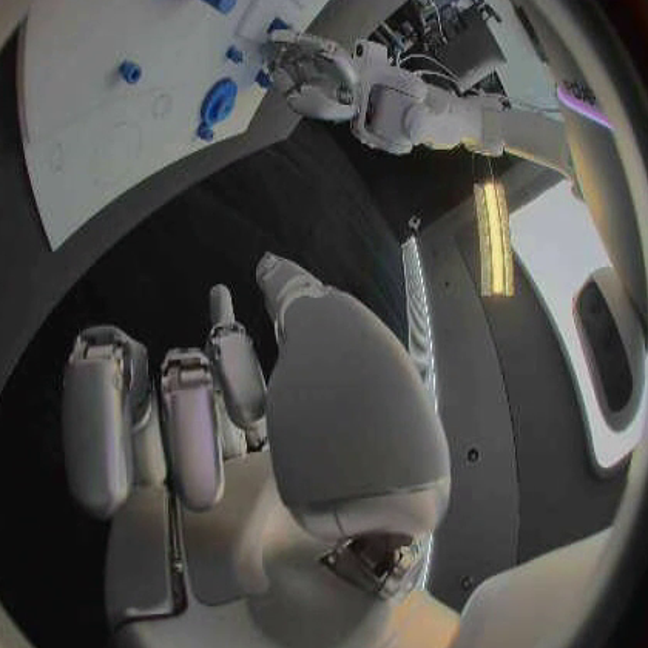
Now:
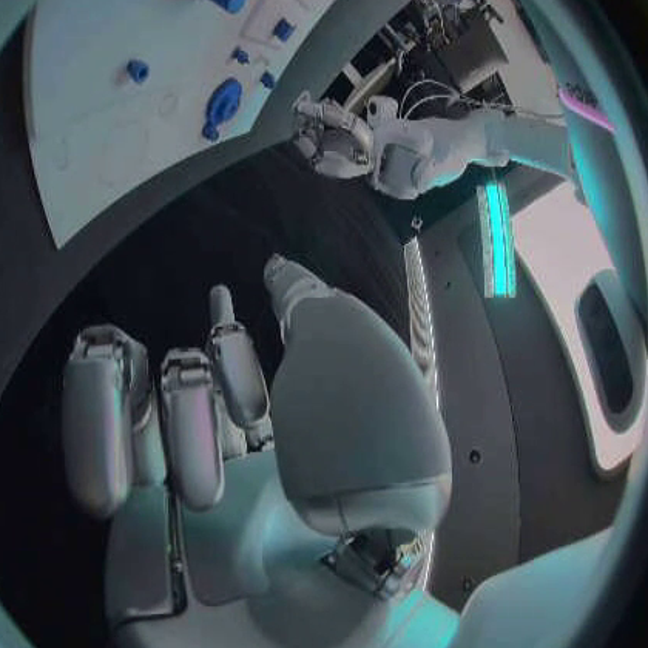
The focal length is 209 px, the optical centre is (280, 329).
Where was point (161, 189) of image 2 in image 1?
[157, 189]
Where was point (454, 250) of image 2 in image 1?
[453, 251]
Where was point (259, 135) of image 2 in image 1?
[256, 134]
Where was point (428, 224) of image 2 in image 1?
[426, 223]
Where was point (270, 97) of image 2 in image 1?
[266, 97]
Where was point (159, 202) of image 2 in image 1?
[156, 203]
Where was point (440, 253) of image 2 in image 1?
[439, 254]
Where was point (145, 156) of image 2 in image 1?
[141, 157]
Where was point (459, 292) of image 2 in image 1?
[457, 292]
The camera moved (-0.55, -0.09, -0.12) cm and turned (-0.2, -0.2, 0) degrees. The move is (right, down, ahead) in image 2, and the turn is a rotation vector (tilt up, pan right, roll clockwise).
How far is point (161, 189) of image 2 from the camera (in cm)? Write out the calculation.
Same point in image 1: (157, 189)
Lens distortion: too large to triangulate
Depth by eye: about 28.0 cm
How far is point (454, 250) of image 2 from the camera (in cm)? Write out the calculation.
Same point in image 1: (453, 251)
Lens distortion: too large to triangulate
Depth by eye: about 195.5 cm
